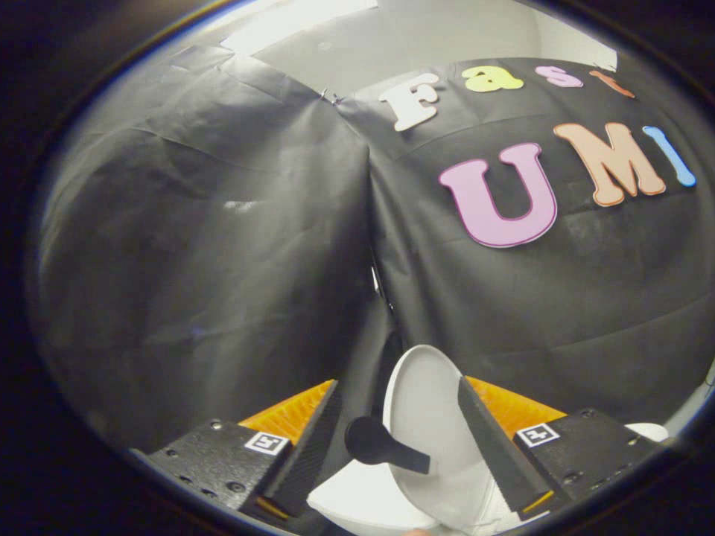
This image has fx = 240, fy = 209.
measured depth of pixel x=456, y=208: 62.7 centimeters
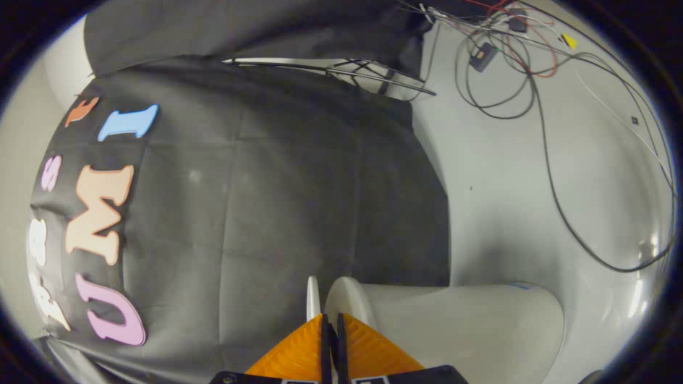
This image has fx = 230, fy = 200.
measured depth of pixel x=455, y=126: 51.9 centimeters
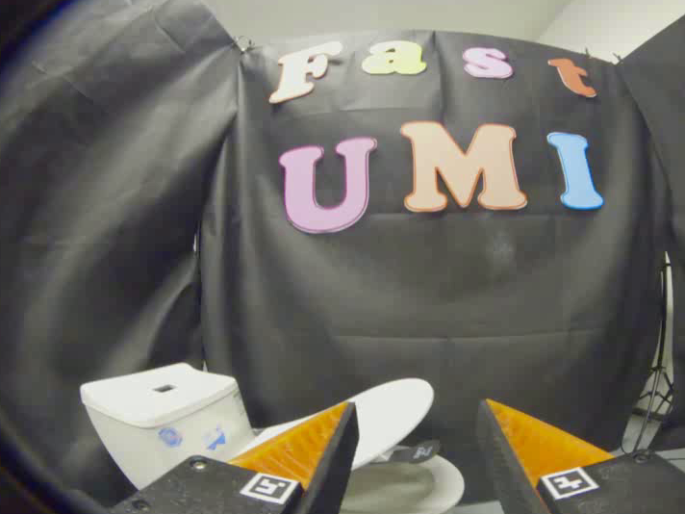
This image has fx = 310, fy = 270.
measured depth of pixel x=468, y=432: 61.2 centimeters
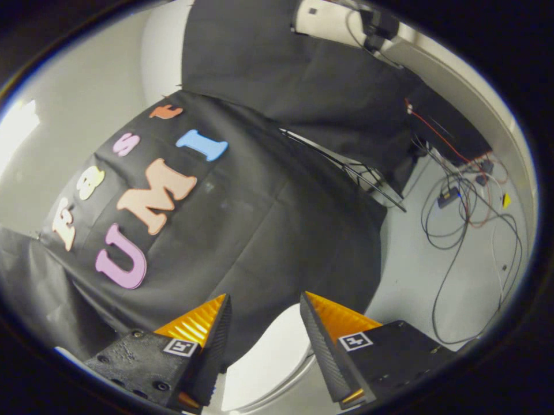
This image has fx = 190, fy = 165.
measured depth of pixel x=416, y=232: 52.0 centimeters
